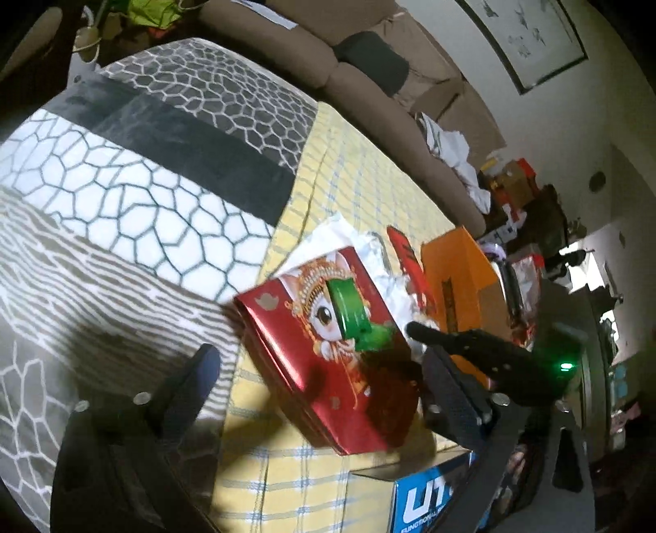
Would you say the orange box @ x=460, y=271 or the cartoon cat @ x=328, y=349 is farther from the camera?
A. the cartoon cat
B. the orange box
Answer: B
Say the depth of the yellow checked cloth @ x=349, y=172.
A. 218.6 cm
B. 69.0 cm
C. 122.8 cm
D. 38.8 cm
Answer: D
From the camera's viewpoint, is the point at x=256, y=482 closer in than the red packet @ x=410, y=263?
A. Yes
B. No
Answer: A
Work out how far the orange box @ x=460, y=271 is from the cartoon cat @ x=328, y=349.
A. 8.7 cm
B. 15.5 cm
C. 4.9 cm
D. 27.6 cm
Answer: D
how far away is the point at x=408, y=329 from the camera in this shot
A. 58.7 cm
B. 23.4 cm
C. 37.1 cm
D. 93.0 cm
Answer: B
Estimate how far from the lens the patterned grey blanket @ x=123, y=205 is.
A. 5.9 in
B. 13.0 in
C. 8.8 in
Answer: A
